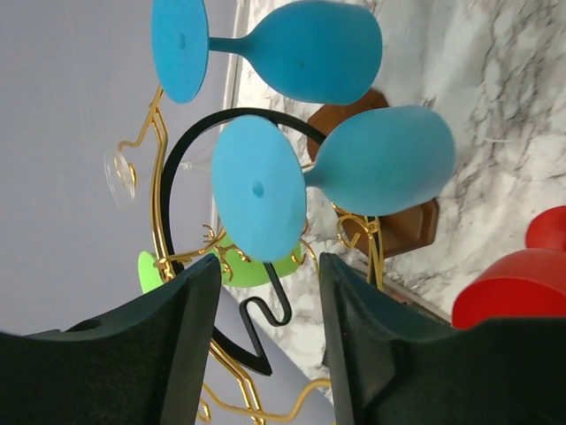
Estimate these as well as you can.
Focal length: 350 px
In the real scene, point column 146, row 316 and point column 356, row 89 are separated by 26.7cm, point to point.
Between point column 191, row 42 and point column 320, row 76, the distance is 10.3cm.
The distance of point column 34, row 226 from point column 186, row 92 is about 45.9cm.
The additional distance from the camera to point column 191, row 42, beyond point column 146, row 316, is 12.3cm.
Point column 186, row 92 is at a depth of 21.6cm.
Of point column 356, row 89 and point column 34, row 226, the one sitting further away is point column 34, row 226.
